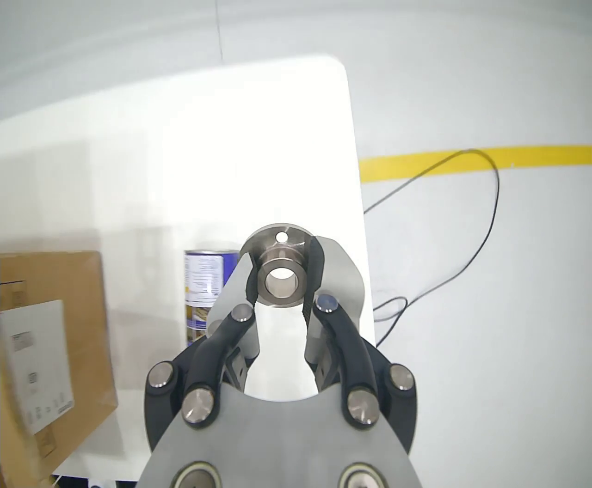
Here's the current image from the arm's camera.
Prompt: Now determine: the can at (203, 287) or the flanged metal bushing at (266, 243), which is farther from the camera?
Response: The can

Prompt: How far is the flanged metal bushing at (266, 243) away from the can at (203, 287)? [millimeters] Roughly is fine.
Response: Approx. 144 millimeters

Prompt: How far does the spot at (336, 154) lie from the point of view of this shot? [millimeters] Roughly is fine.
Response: Approx. 303 millimeters

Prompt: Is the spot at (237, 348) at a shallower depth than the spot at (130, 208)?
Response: Yes

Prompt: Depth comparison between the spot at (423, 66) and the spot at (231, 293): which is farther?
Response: The spot at (423, 66)

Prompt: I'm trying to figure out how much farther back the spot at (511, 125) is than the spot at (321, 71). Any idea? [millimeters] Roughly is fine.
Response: Approx. 600 millimeters

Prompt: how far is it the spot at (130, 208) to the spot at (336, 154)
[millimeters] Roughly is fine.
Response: Approx. 287 millimeters

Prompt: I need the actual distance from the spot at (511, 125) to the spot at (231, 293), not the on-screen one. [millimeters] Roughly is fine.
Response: Approx. 1368 millimeters

